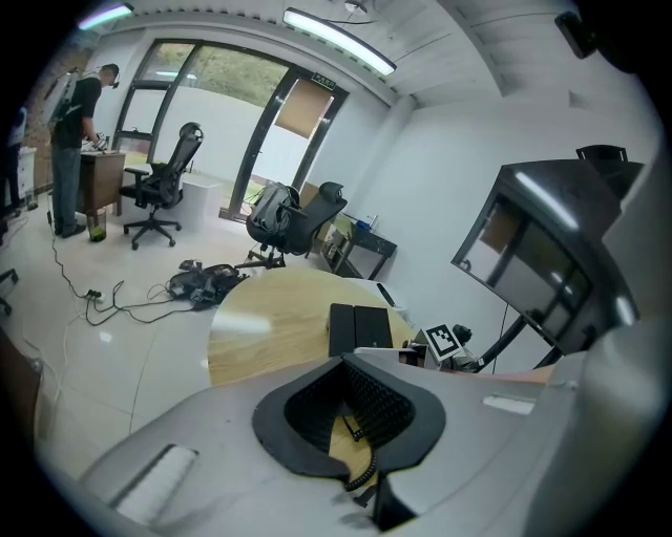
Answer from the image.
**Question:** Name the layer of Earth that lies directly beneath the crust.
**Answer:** The mantle

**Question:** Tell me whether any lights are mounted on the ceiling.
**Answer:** Yes, there are long lights on the ceiling.

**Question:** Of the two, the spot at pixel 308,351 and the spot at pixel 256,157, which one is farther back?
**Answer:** the spot at pixel 256,157

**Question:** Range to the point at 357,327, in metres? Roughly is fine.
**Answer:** 0.3 m

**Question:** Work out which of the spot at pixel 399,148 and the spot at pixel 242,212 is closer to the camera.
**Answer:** the spot at pixel 399,148

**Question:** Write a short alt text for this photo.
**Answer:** A fisheye view from a gripper shows an office with a round wooden table, rolling chairs and a person standing at a desk.

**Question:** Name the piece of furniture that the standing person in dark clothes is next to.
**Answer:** A brown desk

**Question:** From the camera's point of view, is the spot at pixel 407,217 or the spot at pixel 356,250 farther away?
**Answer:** the spot at pixel 356,250

